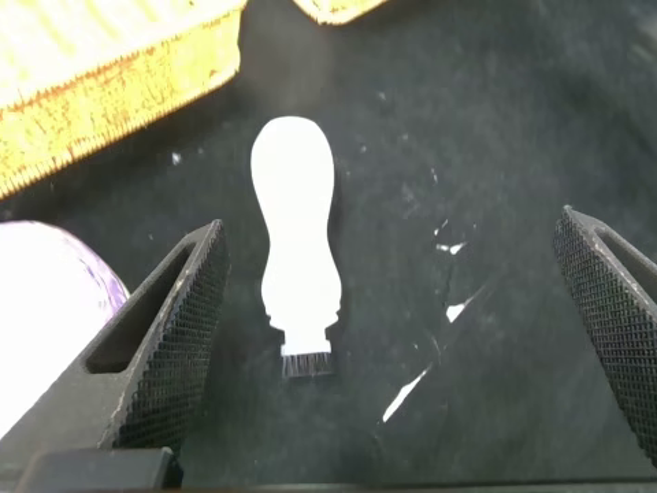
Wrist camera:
What's the depth to the point at (x=390, y=355)? Roughly is fine.
Answer: about 26 centimetres
What's the depth to the point at (x=248, y=362)? Roughly is fine.
Answer: about 24 centimetres
What's the depth to the point at (x=571, y=321)? Roughly is fine.
Answer: about 30 centimetres
